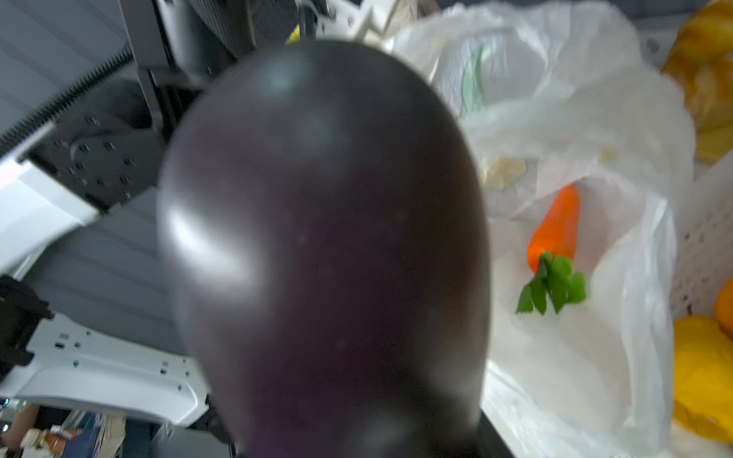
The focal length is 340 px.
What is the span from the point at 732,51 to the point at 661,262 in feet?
1.182

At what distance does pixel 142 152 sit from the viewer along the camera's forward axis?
225mm

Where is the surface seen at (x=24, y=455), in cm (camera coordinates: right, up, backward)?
(-95.2, -59.5, -97.7)

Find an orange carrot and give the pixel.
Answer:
(555, 220)

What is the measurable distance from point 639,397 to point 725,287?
19.7cm

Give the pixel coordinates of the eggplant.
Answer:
[326,268]

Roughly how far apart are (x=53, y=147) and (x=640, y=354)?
1.110ft

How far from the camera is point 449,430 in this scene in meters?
0.063

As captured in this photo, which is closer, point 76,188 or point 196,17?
point 196,17

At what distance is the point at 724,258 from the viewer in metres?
0.258

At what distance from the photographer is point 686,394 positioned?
0.226 metres

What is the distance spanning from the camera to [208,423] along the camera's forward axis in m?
0.450

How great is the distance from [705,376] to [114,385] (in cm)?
52.8

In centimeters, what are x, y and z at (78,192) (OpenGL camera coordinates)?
(-19.1, 2.3, -23.1)

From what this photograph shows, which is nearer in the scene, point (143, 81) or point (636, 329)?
point (636, 329)

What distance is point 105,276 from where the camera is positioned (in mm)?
646

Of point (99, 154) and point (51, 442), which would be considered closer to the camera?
point (99, 154)

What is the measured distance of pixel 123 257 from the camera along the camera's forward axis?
64.9 cm

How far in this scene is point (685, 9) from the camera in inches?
17.36
